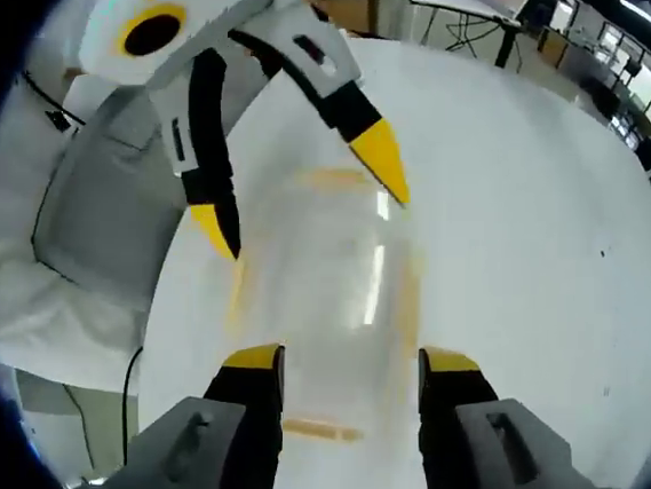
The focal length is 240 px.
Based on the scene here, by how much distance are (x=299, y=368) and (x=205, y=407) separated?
0.146 meters

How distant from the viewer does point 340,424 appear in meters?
0.167

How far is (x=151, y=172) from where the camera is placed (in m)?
0.252

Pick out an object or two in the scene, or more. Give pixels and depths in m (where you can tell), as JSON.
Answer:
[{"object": "container", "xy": [326, 297], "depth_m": 0.212}, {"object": "yellow latch", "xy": [320, 428], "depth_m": 0.167}, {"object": "grey garment", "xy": [97, 217]}]

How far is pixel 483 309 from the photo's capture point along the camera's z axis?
0.616 feet

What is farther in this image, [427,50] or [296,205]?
[427,50]

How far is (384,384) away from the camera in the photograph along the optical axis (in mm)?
177

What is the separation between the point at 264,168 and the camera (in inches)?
10.92

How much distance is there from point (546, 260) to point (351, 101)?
27.8cm

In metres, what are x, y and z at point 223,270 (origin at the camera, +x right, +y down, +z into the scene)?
(-0.105, 0.027, 0.233)

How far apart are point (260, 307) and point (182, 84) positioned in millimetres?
189

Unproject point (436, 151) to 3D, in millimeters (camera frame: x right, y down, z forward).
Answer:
(136, -116, 263)

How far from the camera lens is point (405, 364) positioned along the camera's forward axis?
181mm

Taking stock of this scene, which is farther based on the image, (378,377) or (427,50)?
(427,50)

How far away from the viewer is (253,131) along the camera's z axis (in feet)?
1.018

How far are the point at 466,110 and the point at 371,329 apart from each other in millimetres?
355

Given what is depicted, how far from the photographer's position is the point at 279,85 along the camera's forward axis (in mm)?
359

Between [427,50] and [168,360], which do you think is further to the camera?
[427,50]
